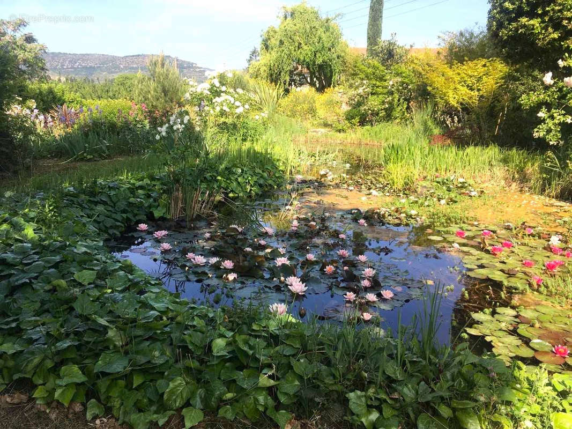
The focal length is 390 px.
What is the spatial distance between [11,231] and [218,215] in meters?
2.01

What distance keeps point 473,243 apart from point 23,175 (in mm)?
5325

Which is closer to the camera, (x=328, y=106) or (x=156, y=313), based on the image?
(x=156, y=313)

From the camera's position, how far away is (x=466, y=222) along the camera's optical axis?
4.16 meters

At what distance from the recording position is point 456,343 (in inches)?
84.6

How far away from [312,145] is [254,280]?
287 inches

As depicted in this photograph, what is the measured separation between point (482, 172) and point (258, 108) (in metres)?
6.41

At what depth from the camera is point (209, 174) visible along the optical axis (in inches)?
187

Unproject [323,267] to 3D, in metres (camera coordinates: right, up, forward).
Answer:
(0.28, -0.40, 2.89)

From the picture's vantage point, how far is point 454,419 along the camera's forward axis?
1.45m

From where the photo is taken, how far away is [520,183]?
5613mm

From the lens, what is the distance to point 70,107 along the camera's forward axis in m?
11.2

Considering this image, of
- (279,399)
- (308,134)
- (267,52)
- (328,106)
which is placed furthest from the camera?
(267,52)

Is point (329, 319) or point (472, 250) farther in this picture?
point (472, 250)

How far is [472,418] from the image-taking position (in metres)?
1.40

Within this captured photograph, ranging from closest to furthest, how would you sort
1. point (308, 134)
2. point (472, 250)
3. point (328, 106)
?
1. point (472, 250)
2. point (308, 134)
3. point (328, 106)

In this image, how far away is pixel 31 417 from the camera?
1511 millimetres

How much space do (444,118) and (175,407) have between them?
11440 millimetres

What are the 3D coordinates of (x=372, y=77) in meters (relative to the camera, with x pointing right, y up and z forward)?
(3.10, 4.89, 13.92)

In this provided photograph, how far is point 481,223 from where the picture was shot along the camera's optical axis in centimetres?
409

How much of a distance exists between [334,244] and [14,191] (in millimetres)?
3118

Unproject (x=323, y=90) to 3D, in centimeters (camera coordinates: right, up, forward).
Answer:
(213, 704, 2209)

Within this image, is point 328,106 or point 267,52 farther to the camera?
point 267,52
